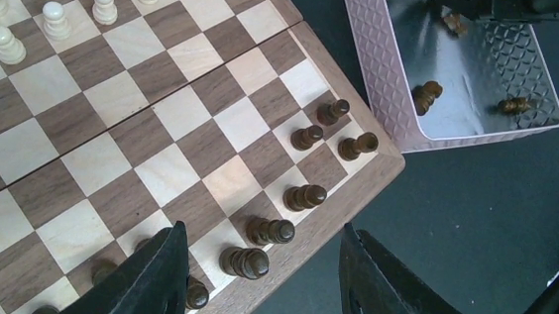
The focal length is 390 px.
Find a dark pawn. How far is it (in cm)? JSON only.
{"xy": [243, 262], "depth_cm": 20.1}
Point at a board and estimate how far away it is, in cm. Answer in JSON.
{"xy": [20, 116], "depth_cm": 22.6}
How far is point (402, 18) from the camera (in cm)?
38.5
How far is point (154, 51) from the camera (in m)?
0.265
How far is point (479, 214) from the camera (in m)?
0.347
